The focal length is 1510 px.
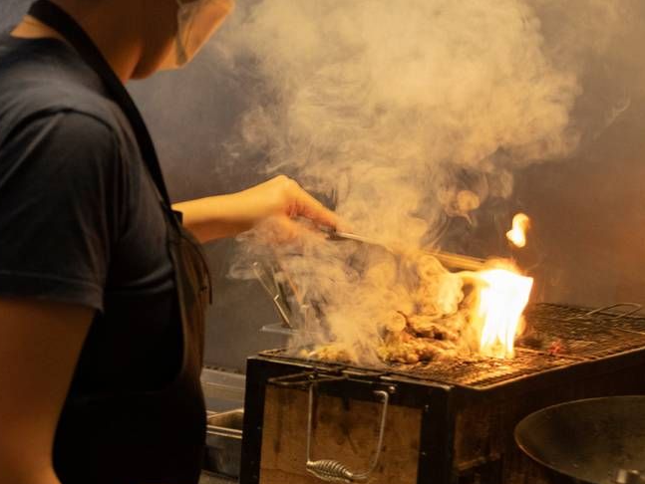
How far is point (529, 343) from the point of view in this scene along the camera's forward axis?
6.84ft

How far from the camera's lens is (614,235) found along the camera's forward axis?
8.16ft

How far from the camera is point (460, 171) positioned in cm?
254

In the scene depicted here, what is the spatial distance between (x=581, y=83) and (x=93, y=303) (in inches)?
53.1

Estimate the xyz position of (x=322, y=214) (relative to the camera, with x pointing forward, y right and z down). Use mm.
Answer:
(2132, 0, -38)

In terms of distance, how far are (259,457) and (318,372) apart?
5.5 inches

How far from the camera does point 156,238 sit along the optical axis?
1498 millimetres

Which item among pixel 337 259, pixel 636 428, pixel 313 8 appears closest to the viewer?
pixel 636 428

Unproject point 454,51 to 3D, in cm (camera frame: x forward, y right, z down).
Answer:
(252, 22, -32)

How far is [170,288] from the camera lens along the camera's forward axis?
150cm

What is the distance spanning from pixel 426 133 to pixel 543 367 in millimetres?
711

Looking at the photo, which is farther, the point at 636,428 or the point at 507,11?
the point at 507,11

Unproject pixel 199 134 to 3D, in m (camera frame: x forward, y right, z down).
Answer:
(2.85, -0.23, -0.20)

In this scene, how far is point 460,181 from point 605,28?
0.34m

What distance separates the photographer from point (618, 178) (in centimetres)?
248

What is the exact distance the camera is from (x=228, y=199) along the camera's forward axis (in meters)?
2.08

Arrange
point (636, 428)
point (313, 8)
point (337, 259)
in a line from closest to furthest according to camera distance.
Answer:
point (636, 428)
point (337, 259)
point (313, 8)

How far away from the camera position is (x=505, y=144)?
99.6 inches

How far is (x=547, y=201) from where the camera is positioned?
2.53 metres

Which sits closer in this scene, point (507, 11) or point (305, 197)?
point (305, 197)

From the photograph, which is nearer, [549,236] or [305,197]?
[305,197]

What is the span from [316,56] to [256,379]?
976mm

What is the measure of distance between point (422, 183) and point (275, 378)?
0.80m
